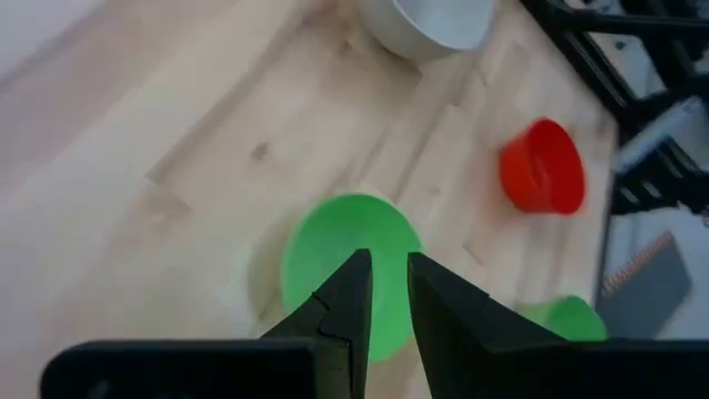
how far left or right do the fingers have to go to be in line with the green bowl at x=356, y=222 12 mm to the left
How far past the fingertips, in the pointing direction, is the green bowl at x=356, y=222? roughly 183 mm
